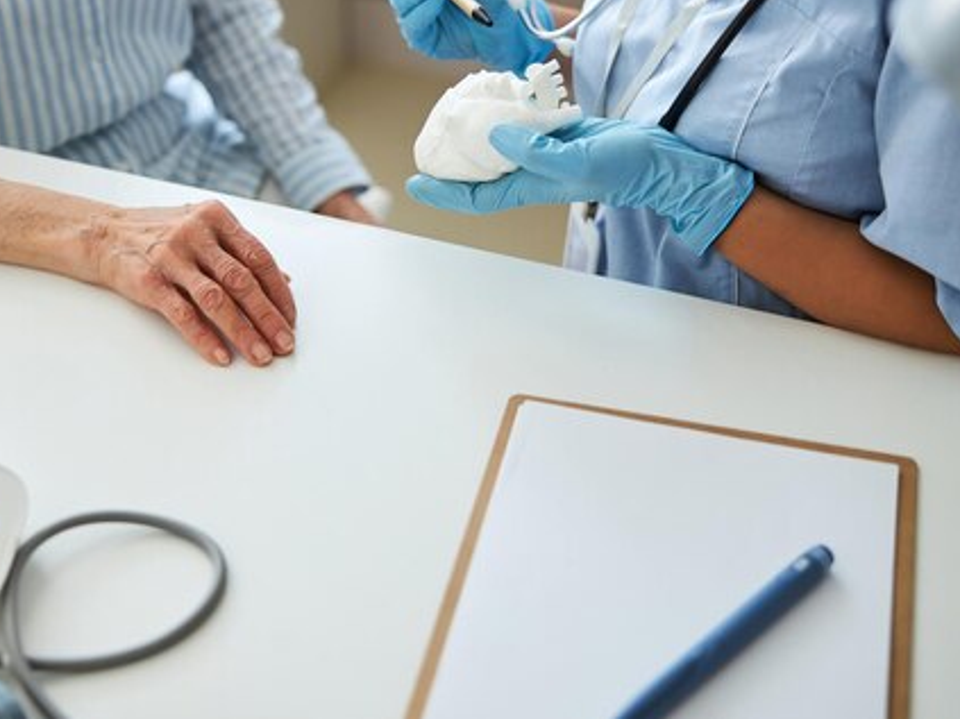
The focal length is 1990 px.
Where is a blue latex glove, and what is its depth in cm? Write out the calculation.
Position in the image: (607, 178)
Edge pixels: (411, 178), (752, 187)
Apparent span = √((752 - 411)² + (187 - 178)²) = 341 px
Physical span ≈ 20.6 cm
Depth = focal length · physical span / apparent span = 1990 · 20.6 / 341 = 120.2 cm
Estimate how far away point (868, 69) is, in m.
1.163
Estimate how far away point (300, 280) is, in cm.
121.4
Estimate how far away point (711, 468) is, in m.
1.092
